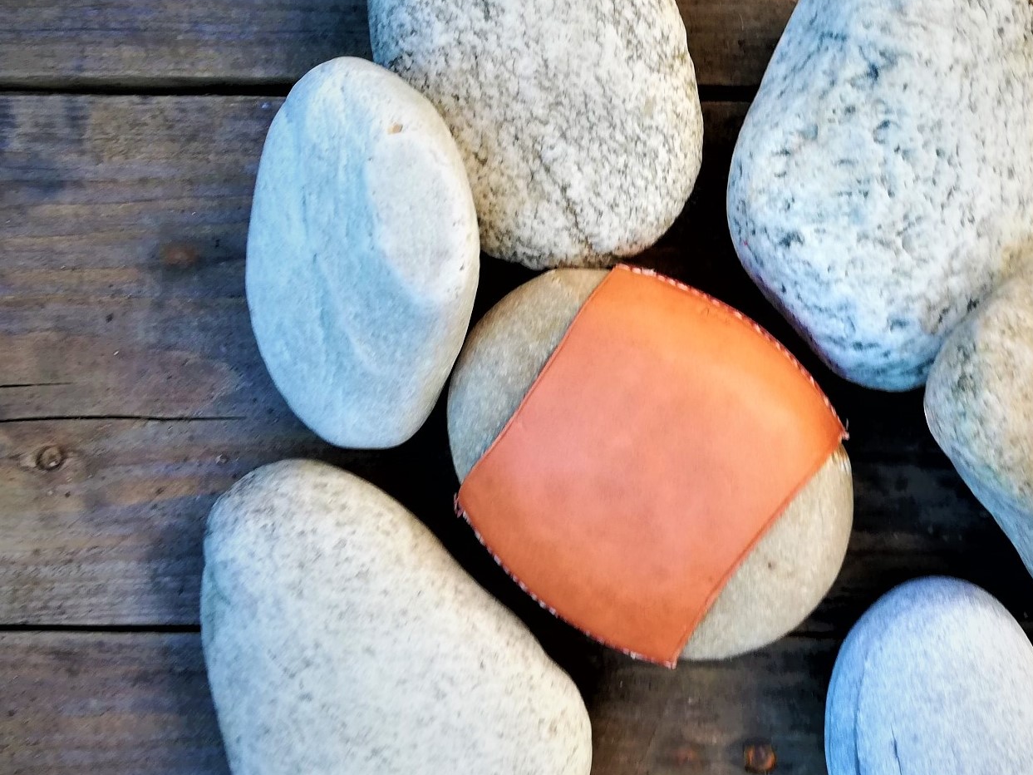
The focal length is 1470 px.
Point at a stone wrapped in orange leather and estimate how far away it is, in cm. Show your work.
Pixel: (649, 460)
Edge pixels: (548, 607), (745, 319)
Apparent size = sqrt((745 - 548)**2 + (607 - 319)**2) = 349 px
True size ~ 8.7 cm
Distance from the camera = focal length * true size / apparent size = 1470 * 8.7 / 349 = 36.6 cm
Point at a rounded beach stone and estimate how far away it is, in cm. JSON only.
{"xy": [386, 718], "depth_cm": 37.6}
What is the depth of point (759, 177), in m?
0.382
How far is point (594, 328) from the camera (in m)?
0.369
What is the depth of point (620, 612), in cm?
37.3
